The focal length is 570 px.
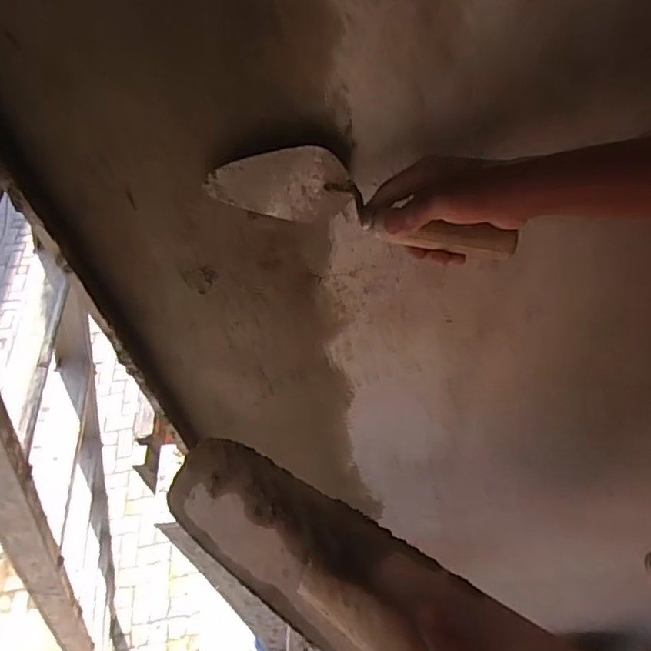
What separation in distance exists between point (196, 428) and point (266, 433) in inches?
4.74

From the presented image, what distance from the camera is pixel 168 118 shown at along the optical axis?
50.5 cm

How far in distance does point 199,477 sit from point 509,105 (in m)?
0.426

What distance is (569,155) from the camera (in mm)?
446

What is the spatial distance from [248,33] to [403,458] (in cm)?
76.0

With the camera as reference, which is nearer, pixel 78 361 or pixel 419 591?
pixel 419 591

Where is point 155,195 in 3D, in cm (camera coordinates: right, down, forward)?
(-16.8, -12.9, 56.1)

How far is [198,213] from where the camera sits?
22.86 inches

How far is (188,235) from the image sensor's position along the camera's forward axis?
600mm

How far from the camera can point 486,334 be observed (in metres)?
0.748

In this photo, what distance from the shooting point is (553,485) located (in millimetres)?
1095

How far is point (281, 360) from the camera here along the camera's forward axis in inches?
30.70

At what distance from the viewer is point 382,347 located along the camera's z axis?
75.4cm

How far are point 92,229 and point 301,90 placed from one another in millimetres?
256

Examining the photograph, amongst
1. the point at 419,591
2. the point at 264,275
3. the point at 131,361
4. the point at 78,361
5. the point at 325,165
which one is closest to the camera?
the point at 419,591

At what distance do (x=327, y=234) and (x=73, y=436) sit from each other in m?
0.993

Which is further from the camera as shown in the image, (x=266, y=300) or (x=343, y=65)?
(x=266, y=300)

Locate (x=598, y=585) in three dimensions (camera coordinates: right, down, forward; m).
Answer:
(0.812, 0.773, 1.688)

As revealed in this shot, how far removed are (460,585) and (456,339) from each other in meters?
0.358

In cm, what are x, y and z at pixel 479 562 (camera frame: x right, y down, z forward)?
(43.3, 66.7, 160.0)

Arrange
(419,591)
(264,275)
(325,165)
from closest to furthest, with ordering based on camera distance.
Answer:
(419,591) → (325,165) → (264,275)

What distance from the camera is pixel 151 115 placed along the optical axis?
502 millimetres
